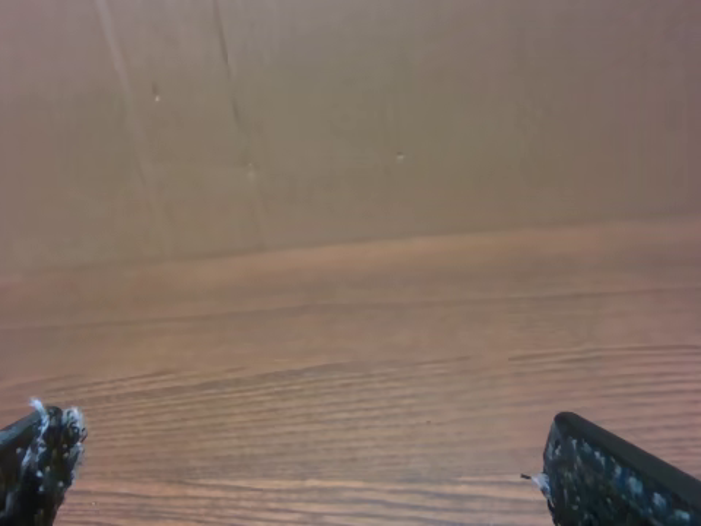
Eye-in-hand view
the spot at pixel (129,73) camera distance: 561 mm
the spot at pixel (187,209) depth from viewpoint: 633 mm
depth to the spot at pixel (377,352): 419 mm
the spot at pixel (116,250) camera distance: 665 mm
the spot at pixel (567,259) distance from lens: 529 mm
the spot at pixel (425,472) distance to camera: 304 mm
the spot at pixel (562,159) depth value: 585 mm
